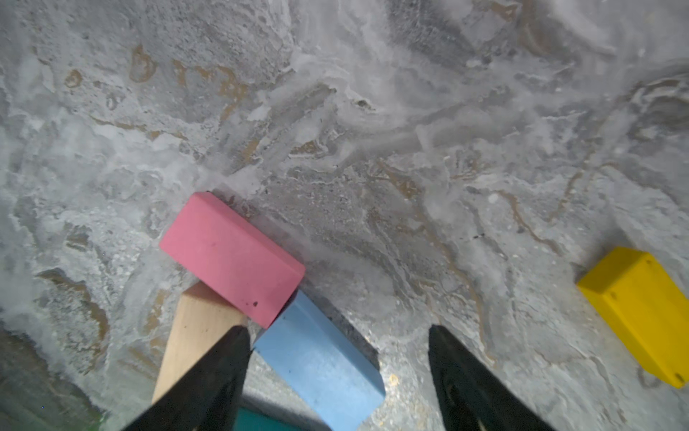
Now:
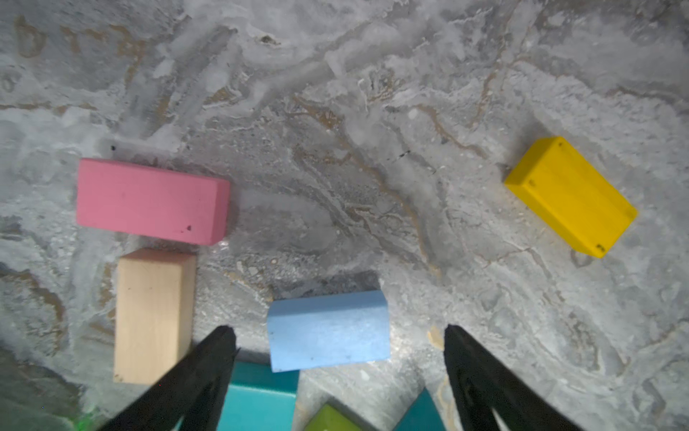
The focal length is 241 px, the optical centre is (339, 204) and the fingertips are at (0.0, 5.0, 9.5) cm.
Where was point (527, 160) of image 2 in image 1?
[608, 268]
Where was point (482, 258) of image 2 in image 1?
[543, 358]
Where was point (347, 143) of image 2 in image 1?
[422, 215]
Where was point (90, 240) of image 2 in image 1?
[151, 263]
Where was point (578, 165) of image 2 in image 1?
[665, 288]
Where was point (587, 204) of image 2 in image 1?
[670, 328]
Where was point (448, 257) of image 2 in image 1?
[507, 350]
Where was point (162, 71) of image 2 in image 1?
[257, 115]
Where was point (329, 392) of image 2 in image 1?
out of view
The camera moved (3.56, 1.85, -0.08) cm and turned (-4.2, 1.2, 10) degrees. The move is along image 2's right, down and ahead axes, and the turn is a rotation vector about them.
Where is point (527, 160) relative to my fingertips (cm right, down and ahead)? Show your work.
Same point in image 1: (608, 268)
Lens distortion: small
Without the rotation = (608, 268) rotated by (4.2, -1.2, -10) degrees = (600, 203)
Disparity in x = 600 − 527 = 73 px
Pixels from centre = 600 − 339 = 261 px
Depth = (focal length × move right − pixels from centre × move ahead) / disparity = (241 × 3.56 − 261 × (-0.08)) / 73 = (857.96 − (-20.88)) / 73 = 878.84 / 73 = 12.0 cm
Right of the camera ≈ 9.4 cm
Down from the camera ≈ -2.0 cm
From the fingertips = (right, down, depth) − fingertips = (9.4, -2.0, 12.0) − (0.0, 5.0, 9.5) = (9.4, -7.0, 2.5) cm
If I closed now, would that point be between the fingertips? no
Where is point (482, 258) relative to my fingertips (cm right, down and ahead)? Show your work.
Same point in image 1: (543, 358)
Lens distortion: small
Without the rotation = (543, 358) rotated by (4.2, -1.2, -10) degrees = (548, 297)
Disparity in x = 548 − 482 = 66 px
Pixels from centre = 548 − 339 = 209 px
Depth = (focal length × move right − pixels from centre × move ahead) / disparity = (241 × 3.56 − 209 × (-0.08)) / 66 = (857.96 − (-16.72)) / 66 = 874.68 / 66 = 13.3 cm
Right of the camera ≈ 7.9 cm
Down from the camera ≈ 2.8 cm
From the fingertips = (right, down, depth) − fingertips = (7.9, 2.8, 13.3) − (0.0, 5.0, 9.5) = (7.9, -2.2, 3.8) cm
If I closed now, would that point be between the fingertips? no
